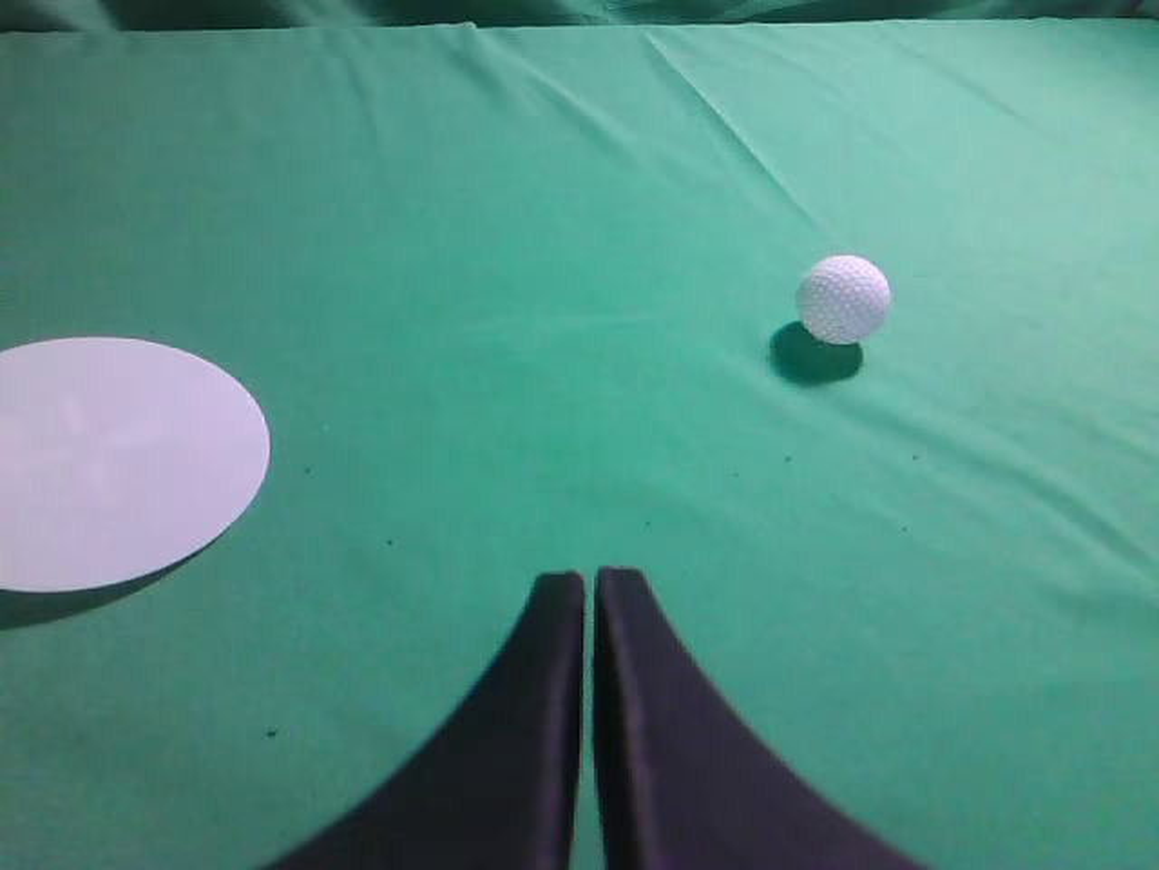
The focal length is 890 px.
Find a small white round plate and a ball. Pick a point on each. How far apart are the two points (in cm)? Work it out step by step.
Small white round plate: at (134, 448), depth ~ 31.2 cm
Ball: at (842, 298), depth ~ 38.5 cm
Gap across the image ~ 27.5 cm
Depth gap = 38.5 - 31.2 = 7.3 cm
Straight-line distance = sqrt(gap across the image**2 + depth gap**2) = sqrt(27.5**2 + 7.3**2) = 28.5 cm
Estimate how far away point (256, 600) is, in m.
0.280
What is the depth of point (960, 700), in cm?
28.0
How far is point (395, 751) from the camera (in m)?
0.249
